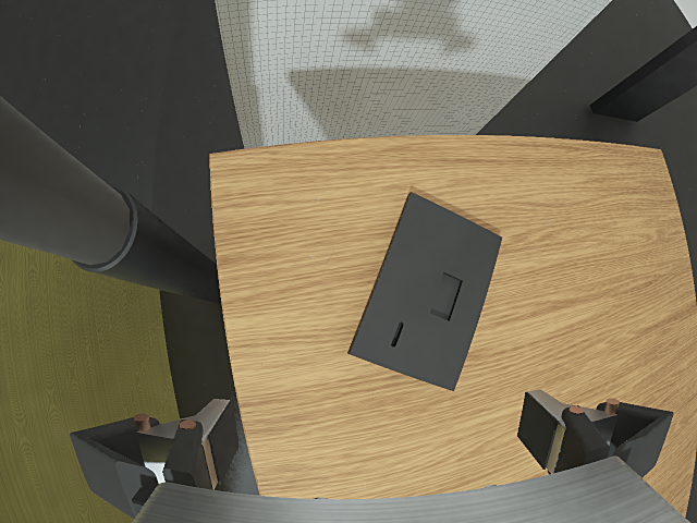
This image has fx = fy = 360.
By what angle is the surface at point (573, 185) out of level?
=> Roughly 0°
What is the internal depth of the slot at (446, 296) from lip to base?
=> Roughly 5 mm
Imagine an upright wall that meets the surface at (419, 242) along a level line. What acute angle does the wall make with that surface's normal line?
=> Roughly 0°
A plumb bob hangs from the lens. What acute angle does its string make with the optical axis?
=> Roughly 13°
